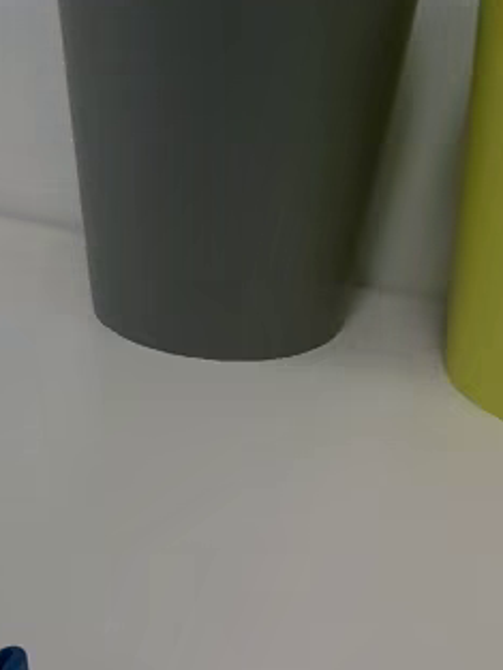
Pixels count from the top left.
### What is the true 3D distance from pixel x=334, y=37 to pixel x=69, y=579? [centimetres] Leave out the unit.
27

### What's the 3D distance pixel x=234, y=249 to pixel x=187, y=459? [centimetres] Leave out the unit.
12

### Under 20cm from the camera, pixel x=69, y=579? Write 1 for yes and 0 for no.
0

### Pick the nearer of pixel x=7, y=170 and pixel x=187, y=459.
pixel x=187, y=459

